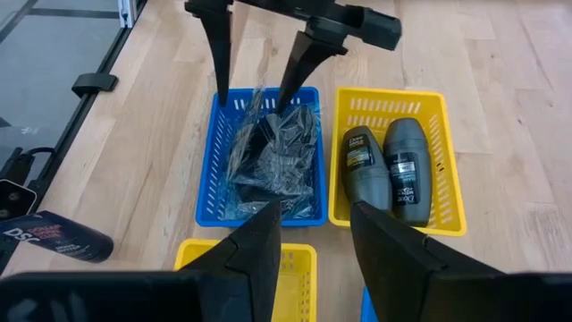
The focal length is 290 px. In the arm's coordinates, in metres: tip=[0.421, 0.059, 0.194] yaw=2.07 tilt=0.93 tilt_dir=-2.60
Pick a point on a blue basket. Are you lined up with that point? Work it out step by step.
Blue basket: pixel (227, 115)
Spot straight below the gripper: (313, 281)
Gap right in the image ≈ -0.089 m
Gap up in the image ≈ 0.181 m
Image right, in the arm's axes = (cos(yaw), sin(yaw)) = (cos(2.07), sin(2.07)) = (-0.479, 0.878)
Image up, in the arm's axes = (-sin(yaw), cos(yaw)) = (-0.878, -0.479)
Move = gap right · image right + gap up · image up = -0.089 · (-0.479, 0.878) + 0.181 · (-0.878, -0.479) = (-0.116, -0.165) m
Goal = tip + move = (0.421, 0.059) + (-0.116, -0.165) = (0.305, -0.106) m
Distance to move = √((-0.116)² + (-0.165)²) = 0.202 m
Lined up (within 0.02 m)? 0.202 ≥ 0.02, so no
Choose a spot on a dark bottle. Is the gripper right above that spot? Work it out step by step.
Dark bottle: pixel (406, 151)
Spot straight below the gripper: (313, 281)
Gap right in the image ≈ 0.097 m
Gap up in the image ≈ 0.122 m
Image right, in the arm's axes = (cos(yaw), sin(yaw)) = (cos(2.07), sin(2.07)) = (-0.479, 0.878)
Image up, in the arm's axes = (-sin(yaw), cos(yaw)) = (-0.878, -0.479)
Move = gap right · image right + gap up · image up = 0.097 · (-0.479, 0.878) + 0.122 · (-0.878, -0.479) = (-0.154, 0.027) m
Goal = tip + move = (0.421, 0.059) + (-0.154, 0.027) = (0.267, 0.086) m
Distance to move = √((-0.154)² + 0.027²) = 0.156 m
Lined up (within 0.02 m)? 0.156 ≥ 0.02, so no
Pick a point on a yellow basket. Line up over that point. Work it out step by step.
Yellow basket: pixel (368, 106)
Spot straight below the gripper: (313, 281)
Gap right in the image ≈ 0.069 m
Gap up in the image ≈ 0.183 m
Image right, in the arm's axes = (cos(yaw), sin(yaw)) = (cos(2.07), sin(2.07)) = (-0.479, 0.878)
Image up, in the arm's axes = (-sin(yaw), cos(yaw)) = (-0.878, -0.479)
Move = gap right · image right + gap up · image up = 0.069 · (-0.479, 0.878) + 0.183 · (-0.878, -0.479) = (-0.194, -0.027) m
Goal = tip + move = (0.421, 0.059) + (-0.194, -0.027) = (0.227, 0.032) m
Distance to move = √((-0.194)² + (-0.027)²) = 0.196 m
Lined up before the move (within 0.02 m)? 0.196 ≥ 0.02, so no
